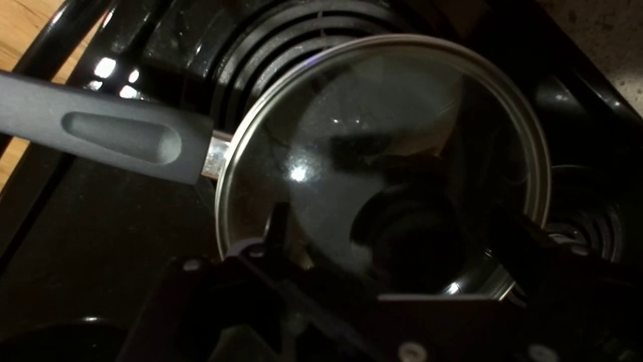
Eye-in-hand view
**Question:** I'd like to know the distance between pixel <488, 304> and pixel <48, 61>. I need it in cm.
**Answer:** Roughly 37.3 cm.

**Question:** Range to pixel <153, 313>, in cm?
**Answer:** Close to 8.8 cm.

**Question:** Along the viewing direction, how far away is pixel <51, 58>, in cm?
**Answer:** 30.9 cm, roughly.

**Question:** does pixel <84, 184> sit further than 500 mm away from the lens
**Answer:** No

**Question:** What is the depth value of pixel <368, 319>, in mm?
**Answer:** Pixel <368, 319> sits about 79 mm away.

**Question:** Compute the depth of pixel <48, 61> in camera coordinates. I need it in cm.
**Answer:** About 31.0 cm.

